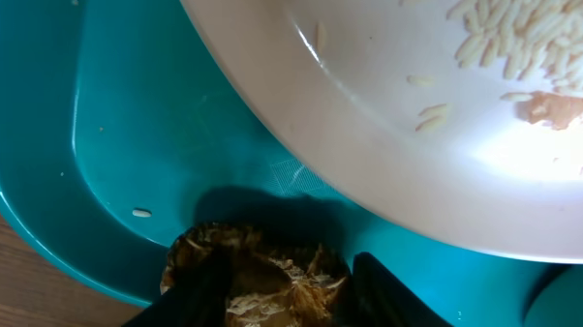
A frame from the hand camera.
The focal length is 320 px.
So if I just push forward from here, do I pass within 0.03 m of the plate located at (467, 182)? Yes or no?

no

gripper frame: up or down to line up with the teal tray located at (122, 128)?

up

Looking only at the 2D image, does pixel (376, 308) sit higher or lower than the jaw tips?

lower

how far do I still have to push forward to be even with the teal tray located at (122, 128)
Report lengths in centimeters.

1.1 cm

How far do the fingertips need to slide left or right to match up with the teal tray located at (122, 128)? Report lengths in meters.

left 0.047 m

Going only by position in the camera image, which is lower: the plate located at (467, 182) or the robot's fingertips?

the robot's fingertips

